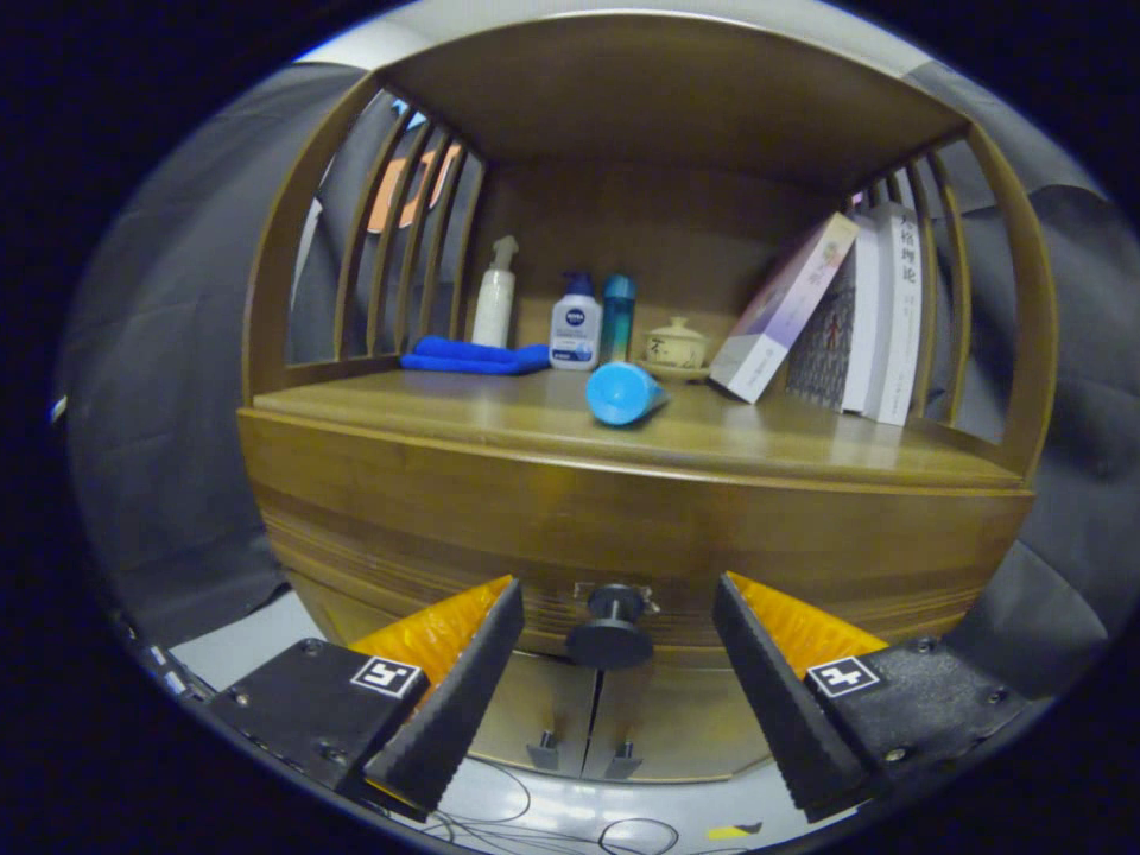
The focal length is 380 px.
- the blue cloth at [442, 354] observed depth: 33.9 cm.
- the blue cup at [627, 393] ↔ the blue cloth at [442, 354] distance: 25.9 cm.
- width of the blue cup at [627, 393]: 3.0 cm.
